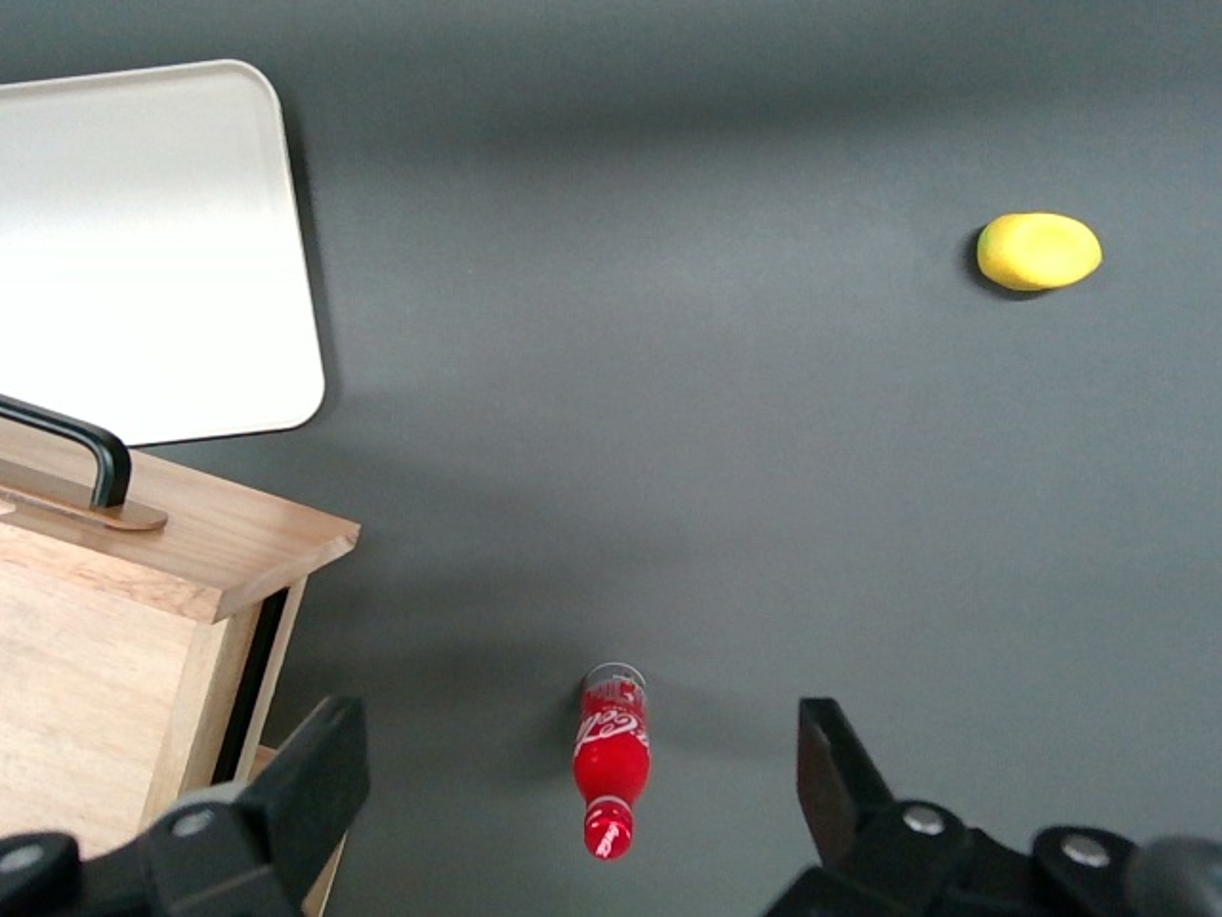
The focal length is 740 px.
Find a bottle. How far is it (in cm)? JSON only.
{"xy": [611, 761], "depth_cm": 47.1}
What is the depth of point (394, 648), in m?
0.601
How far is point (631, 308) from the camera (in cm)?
56.0
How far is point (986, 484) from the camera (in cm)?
57.9
